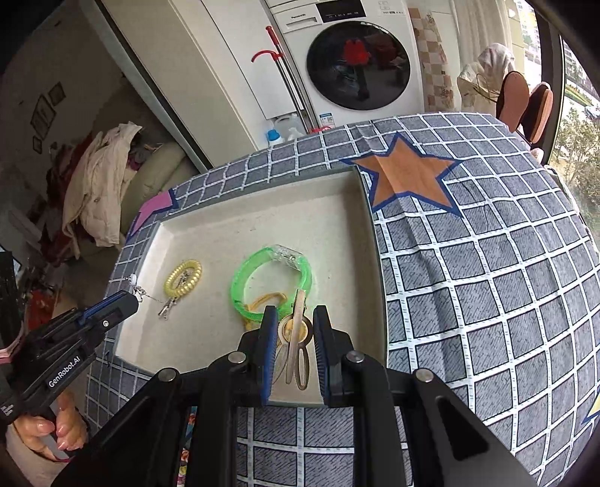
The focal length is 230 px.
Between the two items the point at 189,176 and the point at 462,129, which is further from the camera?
the point at 189,176

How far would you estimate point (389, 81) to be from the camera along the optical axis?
79.7cm

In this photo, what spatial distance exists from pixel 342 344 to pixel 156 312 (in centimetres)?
25.8

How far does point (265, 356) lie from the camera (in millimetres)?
80

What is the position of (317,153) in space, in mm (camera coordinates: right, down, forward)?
(34, -148, 310)

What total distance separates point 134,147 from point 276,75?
80.1cm

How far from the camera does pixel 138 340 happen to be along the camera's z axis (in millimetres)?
237

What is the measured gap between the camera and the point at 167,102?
74.2 centimetres

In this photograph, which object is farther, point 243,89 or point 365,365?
point 243,89

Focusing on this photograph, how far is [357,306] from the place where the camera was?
0.578 feet

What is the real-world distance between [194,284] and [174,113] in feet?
3.19

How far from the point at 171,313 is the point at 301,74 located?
111.2 centimetres

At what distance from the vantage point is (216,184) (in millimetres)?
361

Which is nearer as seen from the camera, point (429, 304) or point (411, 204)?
point (429, 304)

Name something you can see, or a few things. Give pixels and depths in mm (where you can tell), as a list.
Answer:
- orange star (405,175): 232 mm
- green translucent bangle (270,277)
- metal hair clip (296,337): 122 mm
- grey checked cloth (487,299): 135 mm
- shallow white tray (262,224): 263 mm
- yellow coil bracelet (184,277)

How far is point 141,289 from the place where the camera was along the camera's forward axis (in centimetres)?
26.1

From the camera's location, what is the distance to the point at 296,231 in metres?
0.24

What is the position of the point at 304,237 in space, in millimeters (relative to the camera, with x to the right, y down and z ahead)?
(11, -19, 232)
